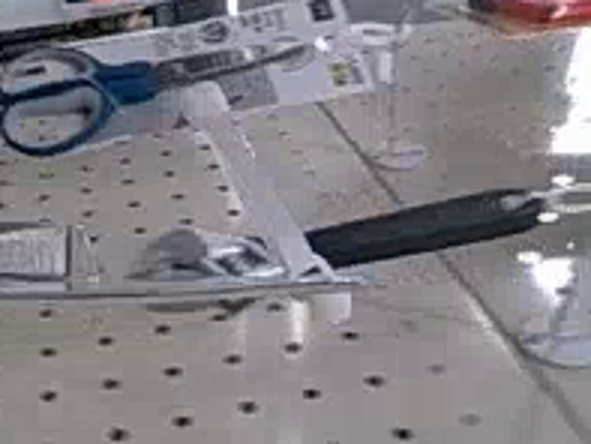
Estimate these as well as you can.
(1) From the camera's point of view, is point (175, 79) or point (400, 244) farther away?
Solution: Point (175, 79) lies farther out.
(2) Need the closer of point (520, 205) and point (454, 127) to the camera.
Solution: Point (520, 205) is closer.
(3) I'm trying to figure out if point (460, 154) or point (322, 43) is closer to the camera. Which?
Solution: It looks like point (322, 43) is nearer.
(4) What is the direct line distance between point (322, 43) and point (400, 244) (metres)?
Solution: It comes to 0.182 metres.
